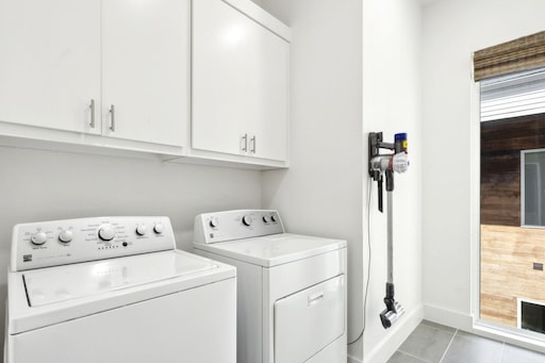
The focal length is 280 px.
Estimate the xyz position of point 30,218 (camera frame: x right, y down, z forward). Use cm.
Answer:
(-105, 16, 112)

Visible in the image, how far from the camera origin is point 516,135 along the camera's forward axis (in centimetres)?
224

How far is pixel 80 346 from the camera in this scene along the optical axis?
639 millimetres

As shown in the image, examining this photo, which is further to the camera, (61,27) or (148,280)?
(61,27)

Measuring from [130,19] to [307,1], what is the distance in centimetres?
125

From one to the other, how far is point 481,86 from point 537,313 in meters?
1.77

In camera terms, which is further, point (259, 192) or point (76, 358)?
point (259, 192)

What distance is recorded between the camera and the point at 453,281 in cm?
237

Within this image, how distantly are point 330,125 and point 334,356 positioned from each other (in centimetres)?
134

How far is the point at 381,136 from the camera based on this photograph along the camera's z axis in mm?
1701

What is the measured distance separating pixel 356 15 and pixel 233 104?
2.94 feet

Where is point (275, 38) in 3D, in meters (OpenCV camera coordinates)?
(0.01, -0.94, 1.90)

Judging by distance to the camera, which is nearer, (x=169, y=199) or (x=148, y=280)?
(x=148, y=280)

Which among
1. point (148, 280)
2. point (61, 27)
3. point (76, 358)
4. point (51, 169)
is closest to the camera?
point (76, 358)

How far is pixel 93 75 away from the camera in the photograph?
1.06 m

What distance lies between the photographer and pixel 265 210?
195 cm

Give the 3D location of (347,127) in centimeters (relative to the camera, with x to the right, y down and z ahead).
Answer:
(44, -32, 172)

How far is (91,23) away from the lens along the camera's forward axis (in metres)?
1.06

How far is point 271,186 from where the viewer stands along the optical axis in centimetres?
211

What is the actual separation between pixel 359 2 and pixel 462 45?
4.15 feet

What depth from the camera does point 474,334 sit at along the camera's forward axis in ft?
7.24

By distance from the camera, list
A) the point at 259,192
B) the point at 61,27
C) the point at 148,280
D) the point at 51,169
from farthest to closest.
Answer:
the point at 259,192 > the point at 51,169 > the point at 61,27 > the point at 148,280

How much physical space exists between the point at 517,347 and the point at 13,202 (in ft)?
10.4
